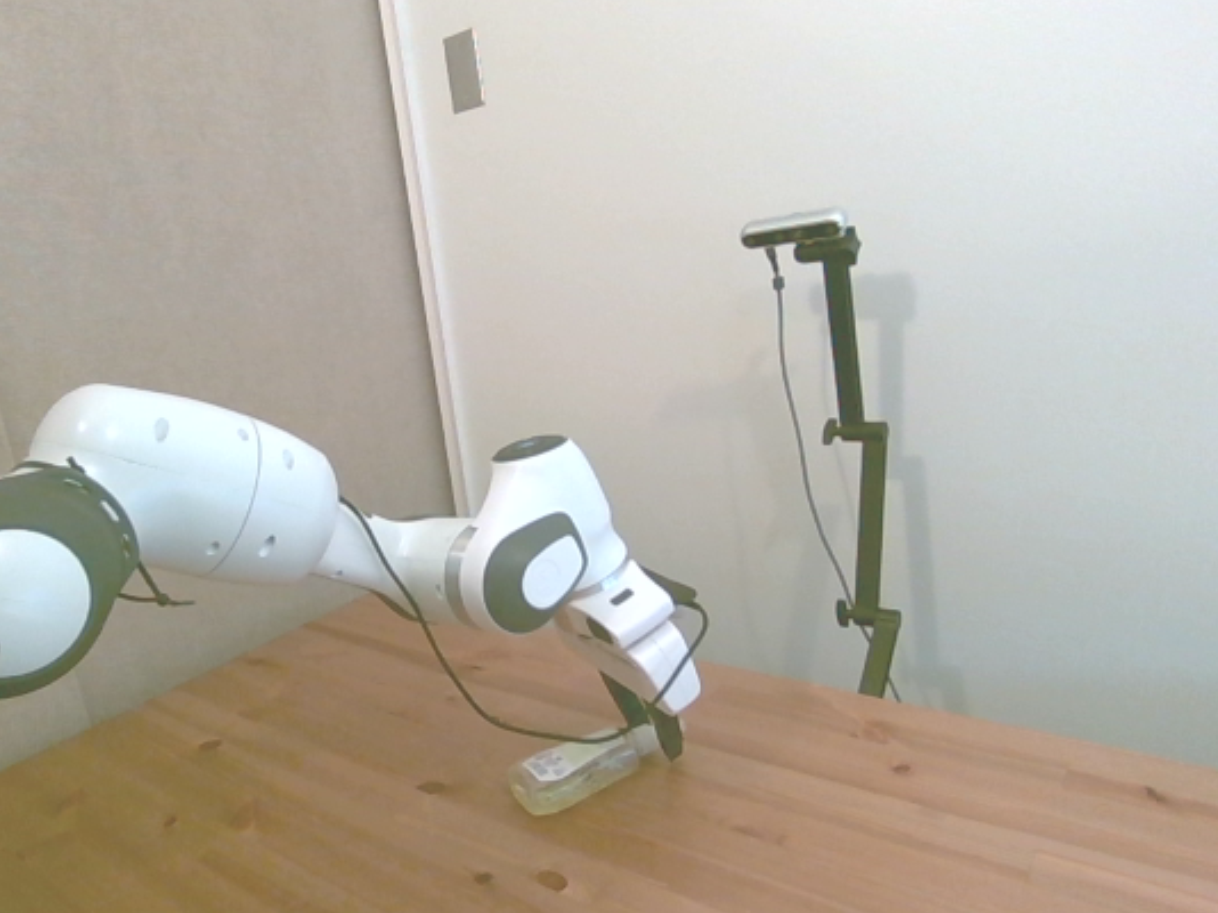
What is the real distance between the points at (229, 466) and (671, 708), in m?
0.434
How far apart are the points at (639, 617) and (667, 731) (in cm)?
15.9
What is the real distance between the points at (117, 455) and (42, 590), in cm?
10.3
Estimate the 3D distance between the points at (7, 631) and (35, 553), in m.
0.036
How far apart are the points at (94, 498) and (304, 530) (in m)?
0.134
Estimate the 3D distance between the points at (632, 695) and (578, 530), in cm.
24.5
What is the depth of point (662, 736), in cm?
84.8
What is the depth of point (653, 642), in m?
0.760
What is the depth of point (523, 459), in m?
0.741
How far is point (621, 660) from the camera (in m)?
0.812
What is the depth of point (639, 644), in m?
0.760
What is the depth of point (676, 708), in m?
0.767
